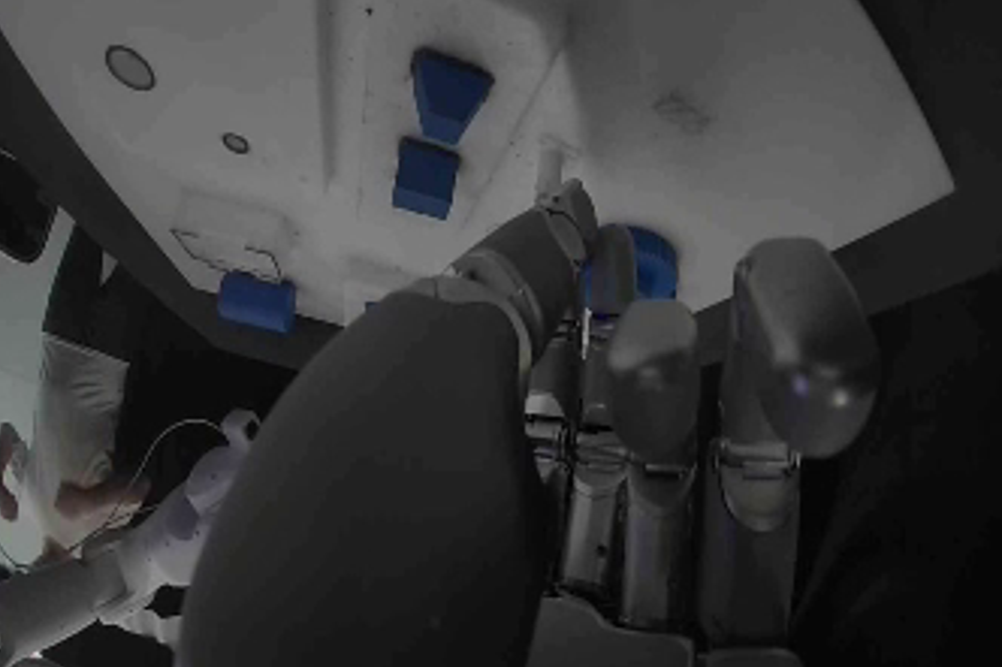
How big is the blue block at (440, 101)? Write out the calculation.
Physical size ≈ 2.0 cm
Endpoints: (426, 137), (456, 61)
Size in pixels = √((456 − 426)² + (137 − 61)²) = 82 px
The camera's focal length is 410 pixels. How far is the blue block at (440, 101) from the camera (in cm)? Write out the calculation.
Distance = focal length × physical size ÷ size in pixels = 410 × 2.0 ÷ 82 = 10.0 cm
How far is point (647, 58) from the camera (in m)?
0.102
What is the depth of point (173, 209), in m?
0.227
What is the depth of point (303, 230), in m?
0.232
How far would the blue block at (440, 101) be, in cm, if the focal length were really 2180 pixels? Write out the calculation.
Distance = focal length × physical size ÷ size in pixels = 2180 × 2.0 ÷ 82 = 53.2 cm
